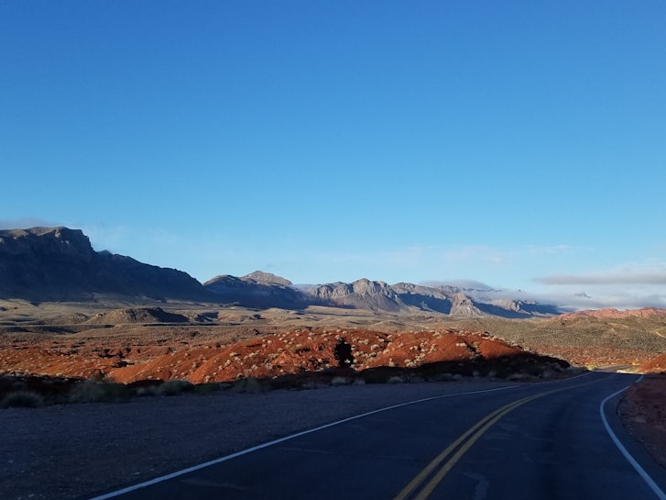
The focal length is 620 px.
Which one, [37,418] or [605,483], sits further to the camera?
[37,418]

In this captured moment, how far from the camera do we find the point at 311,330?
59311 millimetres

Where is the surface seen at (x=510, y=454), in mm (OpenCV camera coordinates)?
(3487, 4014, 11913)

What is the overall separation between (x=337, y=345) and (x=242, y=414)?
30751 millimetres

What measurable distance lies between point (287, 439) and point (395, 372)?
2776 cm

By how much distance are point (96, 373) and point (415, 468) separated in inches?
1469

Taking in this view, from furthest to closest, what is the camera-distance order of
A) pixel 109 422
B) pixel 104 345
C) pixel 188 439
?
pixel 104 345, pixel 109 422, pixel 188 439

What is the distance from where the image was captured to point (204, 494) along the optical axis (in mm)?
7910

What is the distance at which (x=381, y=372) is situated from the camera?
39.1m

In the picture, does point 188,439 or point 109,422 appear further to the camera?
point 109,422

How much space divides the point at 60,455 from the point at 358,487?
17.9 feet

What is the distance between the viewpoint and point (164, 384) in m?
27.1

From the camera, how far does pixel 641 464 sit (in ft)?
38.9

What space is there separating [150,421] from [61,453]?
5218 mm

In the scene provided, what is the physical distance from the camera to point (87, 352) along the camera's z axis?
63.4 meters

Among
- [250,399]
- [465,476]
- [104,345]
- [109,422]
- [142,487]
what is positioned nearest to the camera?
[142,487]

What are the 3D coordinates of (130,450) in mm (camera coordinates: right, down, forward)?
(-3654, 3623, 11332)

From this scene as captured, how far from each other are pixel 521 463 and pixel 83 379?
117 ft

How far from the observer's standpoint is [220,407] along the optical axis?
19.7 meters

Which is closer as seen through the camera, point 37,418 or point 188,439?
point 188,439

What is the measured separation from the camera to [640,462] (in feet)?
39.6

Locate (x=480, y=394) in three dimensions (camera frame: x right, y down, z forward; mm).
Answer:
(6633, 6522, 27366)

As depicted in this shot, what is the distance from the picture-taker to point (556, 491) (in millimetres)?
9058
